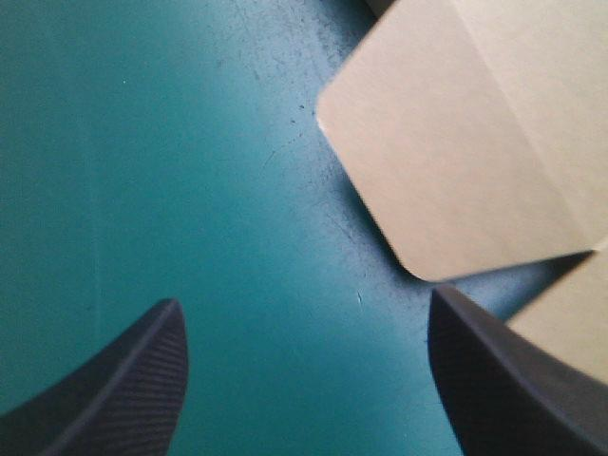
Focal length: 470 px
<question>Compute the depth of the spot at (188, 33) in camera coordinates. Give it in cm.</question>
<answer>38.4 centimeters</answer>
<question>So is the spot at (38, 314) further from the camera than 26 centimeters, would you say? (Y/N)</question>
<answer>Y</answer>
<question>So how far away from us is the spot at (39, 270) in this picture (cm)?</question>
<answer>34.7 centimeters</answer>
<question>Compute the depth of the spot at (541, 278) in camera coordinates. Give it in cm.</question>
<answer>30.1 centimeters</answer>
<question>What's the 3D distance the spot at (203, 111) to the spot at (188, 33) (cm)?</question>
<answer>7.2 centimeters</answer>
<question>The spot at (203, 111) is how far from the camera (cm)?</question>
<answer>36.4 centimeters</answer>
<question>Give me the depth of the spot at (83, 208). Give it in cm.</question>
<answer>35.5 centimeters</answer>
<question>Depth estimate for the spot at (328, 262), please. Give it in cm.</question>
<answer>32.1 centimeters</answer>
